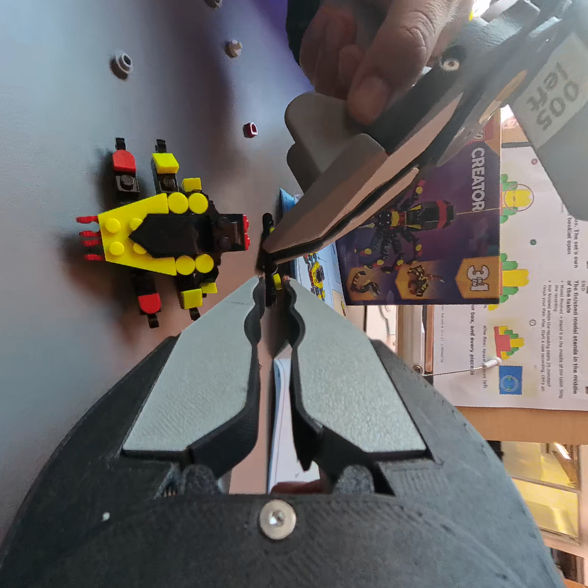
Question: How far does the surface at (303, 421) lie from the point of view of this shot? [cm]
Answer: 7.0 cm

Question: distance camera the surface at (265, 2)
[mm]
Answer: 228 mm

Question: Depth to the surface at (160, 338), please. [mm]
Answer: 140 mm

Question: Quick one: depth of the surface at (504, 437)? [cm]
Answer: 34.1 cm

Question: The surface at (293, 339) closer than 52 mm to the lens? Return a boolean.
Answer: false

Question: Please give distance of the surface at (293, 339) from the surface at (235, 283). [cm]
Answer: 9.2 cm

